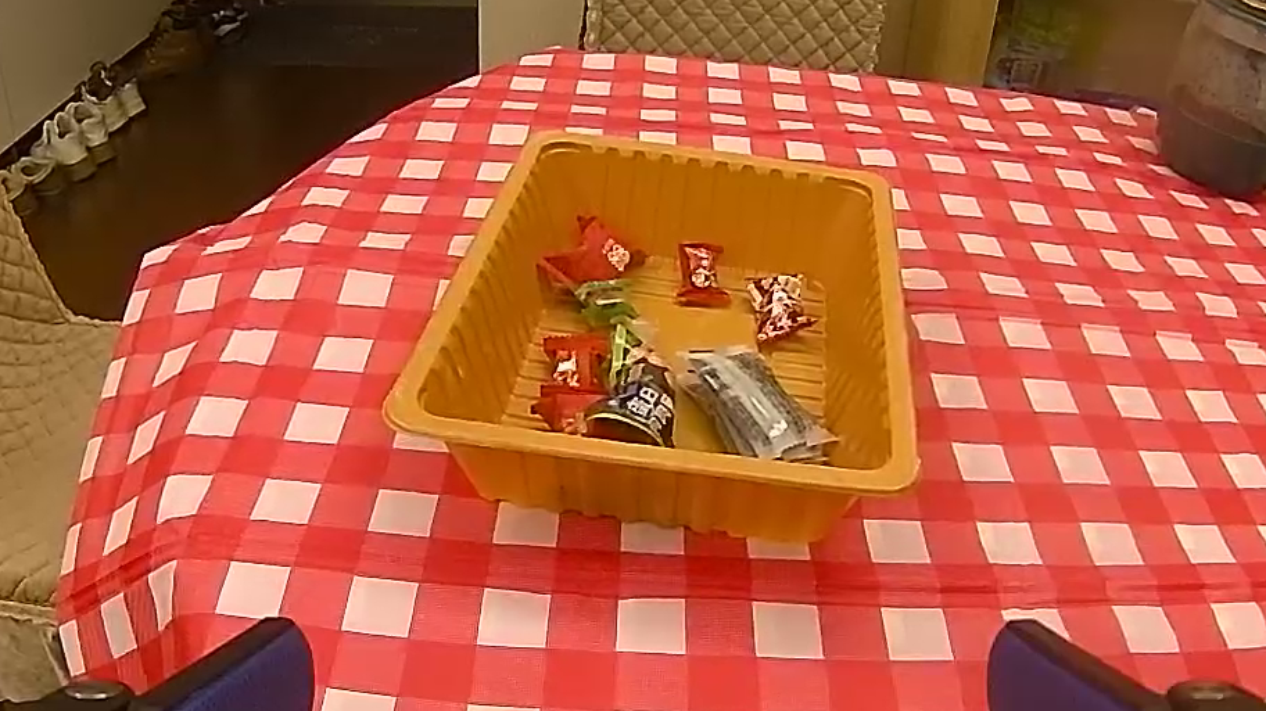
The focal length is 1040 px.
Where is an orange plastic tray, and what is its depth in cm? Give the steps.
Pixel: (669, 503)
Edges: (439, 303), (911, 370)
Apparent size = √((911 − 439)² + (370 − 303)²) = 477 px
True size ≈ 21.4 cm
Distance = focal length × true size / apparent size = 1040 × 21.4 / 477 = 46.7 cm
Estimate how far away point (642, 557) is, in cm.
43.5
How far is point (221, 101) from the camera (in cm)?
257.6
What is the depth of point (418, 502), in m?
0.451
